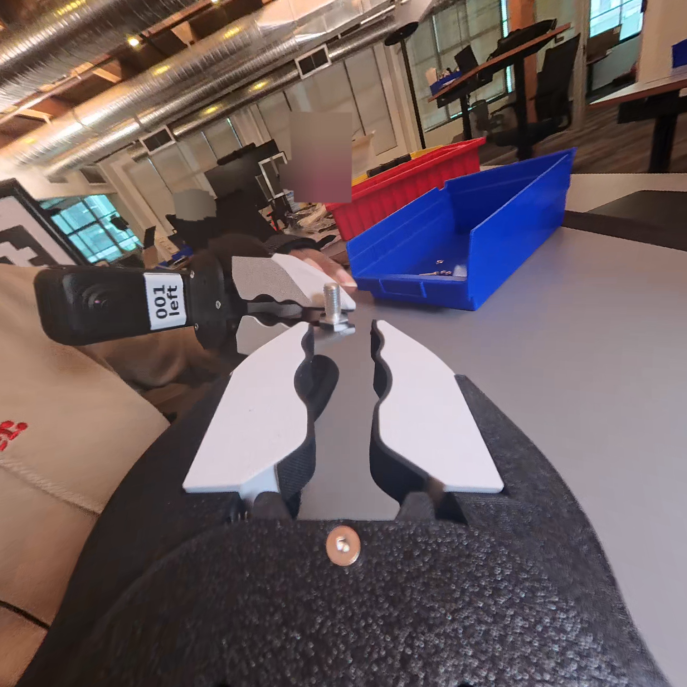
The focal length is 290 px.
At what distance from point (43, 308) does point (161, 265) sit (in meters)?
3.999

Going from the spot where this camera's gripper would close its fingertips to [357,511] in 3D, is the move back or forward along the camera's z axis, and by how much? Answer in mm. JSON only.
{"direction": "forward", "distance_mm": 66}

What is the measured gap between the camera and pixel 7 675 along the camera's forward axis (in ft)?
0.488

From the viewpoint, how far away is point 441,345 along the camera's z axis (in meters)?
0.328

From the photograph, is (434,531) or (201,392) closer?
(434,531)

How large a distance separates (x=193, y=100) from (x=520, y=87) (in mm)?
4816

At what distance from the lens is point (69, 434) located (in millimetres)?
230

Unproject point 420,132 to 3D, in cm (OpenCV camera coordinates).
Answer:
(105.1, -288.0, 392.8)

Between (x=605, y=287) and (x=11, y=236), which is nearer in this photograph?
(x=605, y=287)

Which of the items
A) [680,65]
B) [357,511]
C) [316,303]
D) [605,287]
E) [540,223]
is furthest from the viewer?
[680,65]

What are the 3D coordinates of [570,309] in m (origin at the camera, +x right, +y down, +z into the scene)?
(0.234, -0.035, 0.297)

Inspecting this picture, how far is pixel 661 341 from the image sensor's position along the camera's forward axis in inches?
9.07

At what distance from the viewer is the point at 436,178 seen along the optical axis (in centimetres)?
73.4

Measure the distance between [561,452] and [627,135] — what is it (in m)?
4.925

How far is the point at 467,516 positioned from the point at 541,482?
0.020 m

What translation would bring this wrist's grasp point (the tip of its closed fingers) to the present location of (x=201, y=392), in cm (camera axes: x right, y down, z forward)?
(-21.2, 8.1, 28.6)

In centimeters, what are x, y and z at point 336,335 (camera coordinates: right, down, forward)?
(-0.4, -0.4, 14.9)

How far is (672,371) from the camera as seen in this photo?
208 millimetres

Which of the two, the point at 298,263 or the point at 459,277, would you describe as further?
the point at 459,277

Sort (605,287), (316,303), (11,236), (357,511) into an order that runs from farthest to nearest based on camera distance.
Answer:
(11,236) → (605,287) → (357,511) → (316,303)

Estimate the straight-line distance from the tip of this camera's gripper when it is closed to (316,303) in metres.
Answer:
0.018

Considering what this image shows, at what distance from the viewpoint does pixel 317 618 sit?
42 mm

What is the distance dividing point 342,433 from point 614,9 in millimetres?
7159

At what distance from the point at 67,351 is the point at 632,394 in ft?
1.534

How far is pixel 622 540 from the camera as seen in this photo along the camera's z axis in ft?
0.486

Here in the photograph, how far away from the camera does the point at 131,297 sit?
0.186m

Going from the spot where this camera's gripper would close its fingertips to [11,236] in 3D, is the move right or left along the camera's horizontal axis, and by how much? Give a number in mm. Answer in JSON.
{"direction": "left", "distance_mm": 639}
